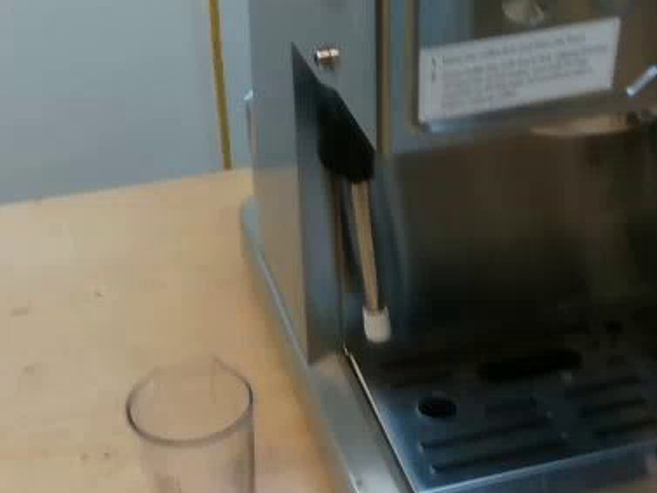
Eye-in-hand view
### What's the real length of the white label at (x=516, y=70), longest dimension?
6.7 centimetres

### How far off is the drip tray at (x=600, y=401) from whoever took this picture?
50.4 centimetres

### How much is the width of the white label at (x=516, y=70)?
2.5 centimetres

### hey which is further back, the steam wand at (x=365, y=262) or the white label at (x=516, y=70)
The steam wand

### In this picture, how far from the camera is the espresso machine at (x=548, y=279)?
55.1 centimetres

